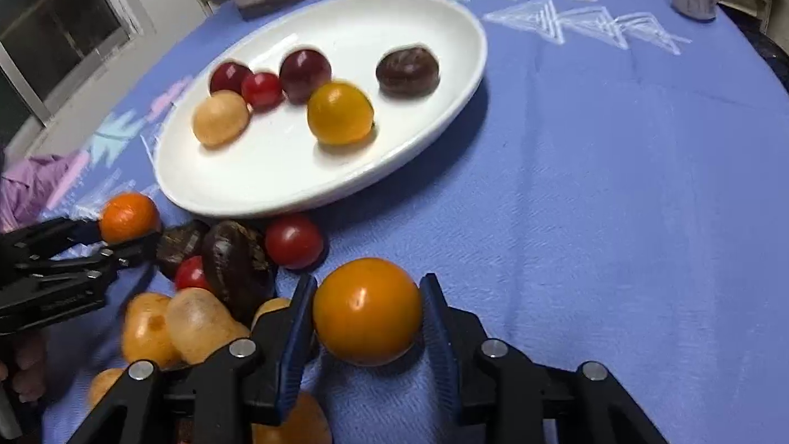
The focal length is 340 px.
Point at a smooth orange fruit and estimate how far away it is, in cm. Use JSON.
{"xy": [339, 110], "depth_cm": 18.0}
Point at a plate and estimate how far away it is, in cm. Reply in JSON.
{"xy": [274, 170], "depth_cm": 21.0}
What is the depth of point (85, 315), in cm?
18.9
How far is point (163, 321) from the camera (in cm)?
13.3
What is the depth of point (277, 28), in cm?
31.0
